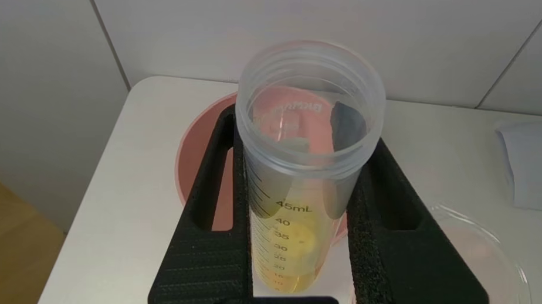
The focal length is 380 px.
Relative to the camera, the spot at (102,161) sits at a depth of 37.7 centimeters.
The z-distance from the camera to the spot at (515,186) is 36.3 centimeters.
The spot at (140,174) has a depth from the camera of 36.9 centimeters.
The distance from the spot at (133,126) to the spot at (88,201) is 8.9 centimeters.
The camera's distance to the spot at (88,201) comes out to 35.6 centimeters.
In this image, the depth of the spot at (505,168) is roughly 37.8 centimeters.
